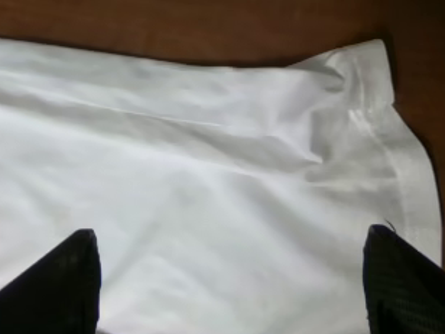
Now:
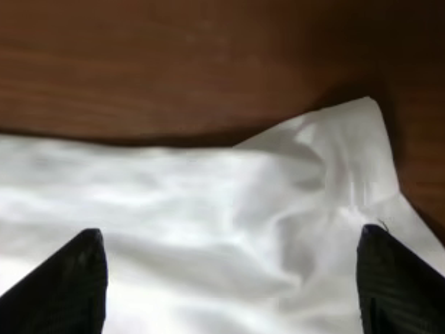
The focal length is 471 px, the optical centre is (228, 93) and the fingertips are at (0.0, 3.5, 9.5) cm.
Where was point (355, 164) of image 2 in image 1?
[365, 81]
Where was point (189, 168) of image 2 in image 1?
[249, 80]
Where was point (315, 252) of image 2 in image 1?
[333, 145]
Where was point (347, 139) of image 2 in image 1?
[361, 64]
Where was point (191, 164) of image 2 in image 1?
[250, 77]
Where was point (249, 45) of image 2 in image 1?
[295, 1]
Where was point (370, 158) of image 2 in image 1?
[376, 78]
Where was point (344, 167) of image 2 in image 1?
[358, 81]
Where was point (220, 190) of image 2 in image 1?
[269, 96]
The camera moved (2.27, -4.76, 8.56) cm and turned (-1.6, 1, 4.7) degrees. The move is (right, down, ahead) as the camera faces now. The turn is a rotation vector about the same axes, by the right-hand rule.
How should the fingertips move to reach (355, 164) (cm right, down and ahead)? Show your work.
Same point in image 1: (365, 81)
Lens distortion: small
Corrected for the turn = (365, 81) rotated by (1.6, -1, -4.7) degrees = (354, 57)
Shift in y = 57 - 164 = -107 px
Pixels from centre = 57 - 93 = -36 px
Depth = (focal length × move down - pixels from centre × move ahead) / shift = (471 × (-4.76) - (-36) × 8.56) / (-107) = (-2241.96 - (-308.16)) / (-107) = -1933.8 / (-107) = 18.1 cm
Right of the camera = (x - centre x) × depth / focal length = (355 - 228) × 18.1 / 471 = 4.9 cm
Down from the camera = (y - centre y) × depth / focal length = (164 - 93) × 18.1 / 471 = 2.7 cm
From the fingertips = (right, down, depth) - fingertips = (4.9, 2.7, 18.1) - (0.0, 3.5, 9.5) = (4.9, -0.8, 8.6) cm
Is that point where the fingertips would close? no
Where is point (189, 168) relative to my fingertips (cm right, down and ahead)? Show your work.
Same point in image 1: (249, 80)
Lens distortion: small
Corrected for the turn = (249, 80) rotated by (1.6, -1, -4.7) degrees = (239, 66)
Shift in y = 66 - 168 = -102 px
Pixels from centre = 66 - 93 = -27 px
Depth = (focal length × move down - pixels from centre × move ahead) / shift = (471 × (-4.76) - (-27) × 8.56) / (-102) = (-2241.96 - (-231.12)) / (-102) = -2010.84 / (-102) = 19.7 cm
Right of the camera = (x - centre x) × depth / focal length = (189 - 228) × 19.7 / 471 = -1.6 cm
Down from the camera = (y - centre y) × depth / focal length = (168 - 93) × 19.7 / 471 = 3.1 cm
From the fingertips = (right, down, depth) - fingertips = (-1.6, 3.1, 19.7) - (0.0, 3.5, 9.5) = (-1.6, -0.4, 10.2) cm
Is that point where the fingertips would close? no
